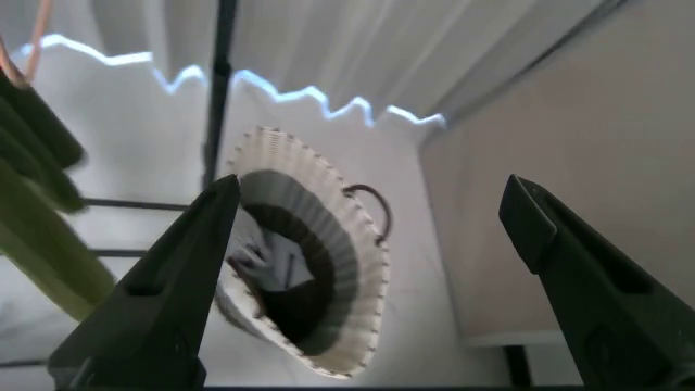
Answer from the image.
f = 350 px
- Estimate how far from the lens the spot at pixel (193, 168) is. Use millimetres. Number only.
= 1121
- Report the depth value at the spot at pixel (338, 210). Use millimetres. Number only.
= 861
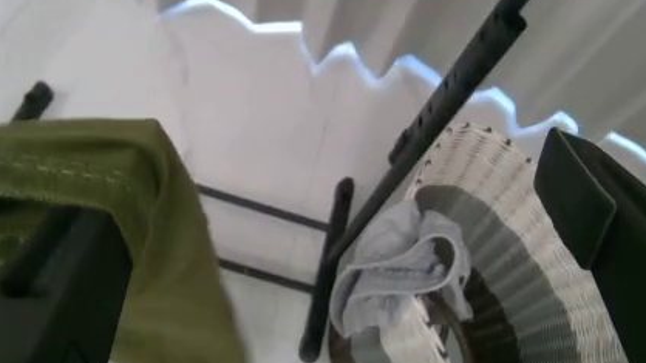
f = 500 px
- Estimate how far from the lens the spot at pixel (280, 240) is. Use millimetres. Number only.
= 1089
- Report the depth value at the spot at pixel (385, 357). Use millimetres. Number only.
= 705
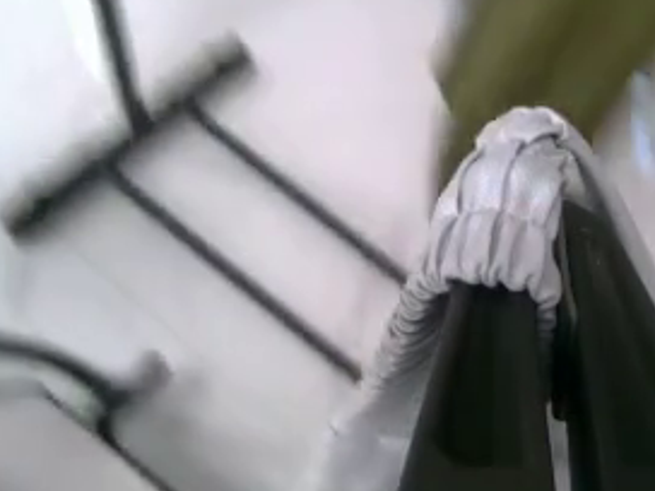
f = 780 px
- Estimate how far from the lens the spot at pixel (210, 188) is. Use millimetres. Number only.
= 1102
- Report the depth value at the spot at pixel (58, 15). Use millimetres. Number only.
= 1208
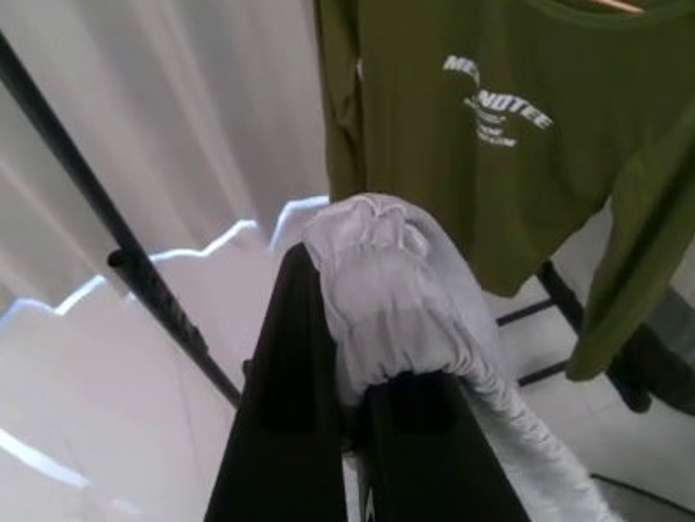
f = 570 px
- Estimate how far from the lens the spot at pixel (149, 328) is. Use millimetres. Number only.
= 1402
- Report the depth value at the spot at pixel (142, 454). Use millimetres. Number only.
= 1227
